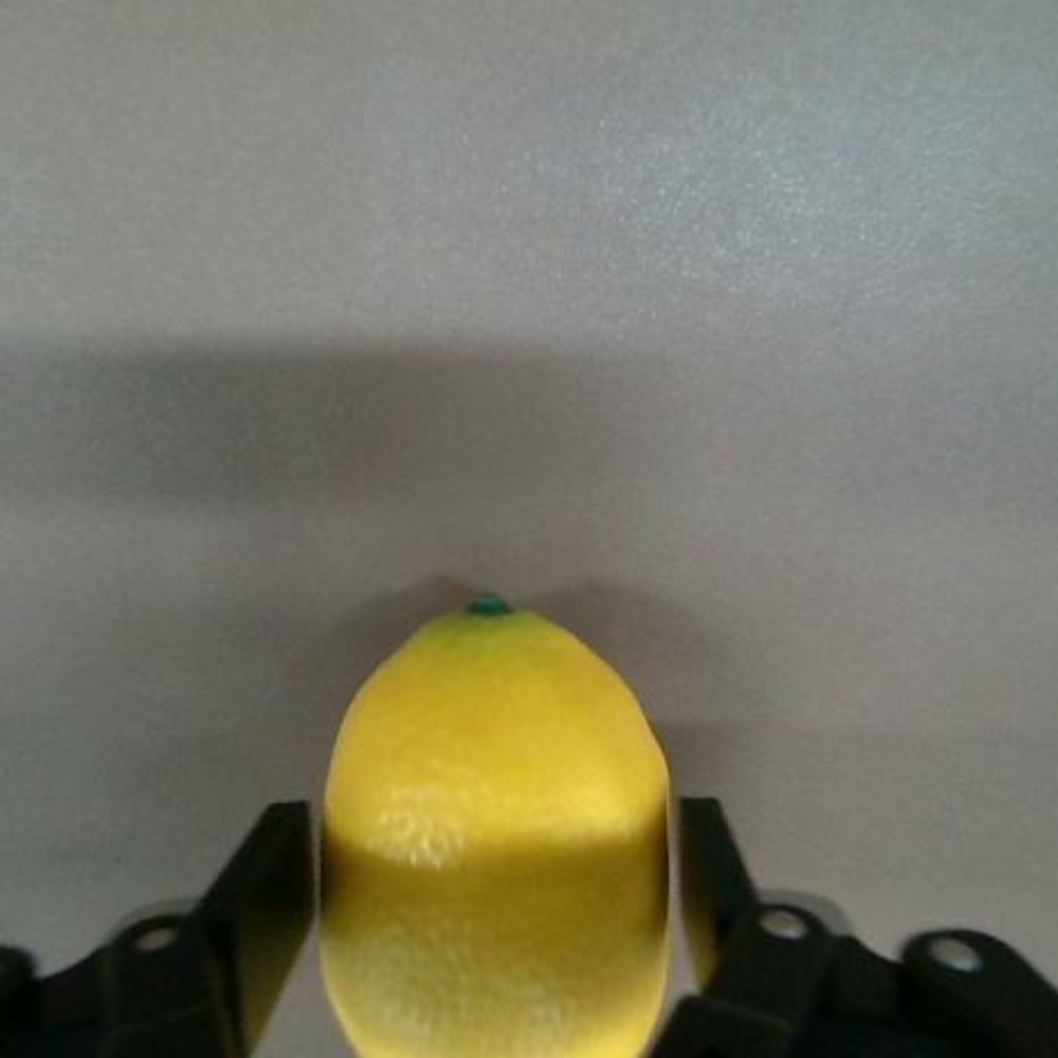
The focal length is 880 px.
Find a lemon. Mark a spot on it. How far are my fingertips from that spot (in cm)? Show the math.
Where the fingertips would meet: pixel (493, 836), depth ≈ 16.4 cm
Lemon: pixel (497, 772), depth ≈ 13.5 cm
Forward = object depth - fingertip depth = 13.5 - 16.4 = -2.9 cm
Right of the fingertips ≈ 0.2 cm
Down from the fingertips ≈ -2.0 cm
Distance = √(forward² + right² + down²) = √((-2.9)² + 0.2² + (-2.0)²) = 3.5 cm
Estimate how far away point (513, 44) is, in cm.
15.4
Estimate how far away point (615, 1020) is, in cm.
13.3
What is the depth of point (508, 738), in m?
0.138
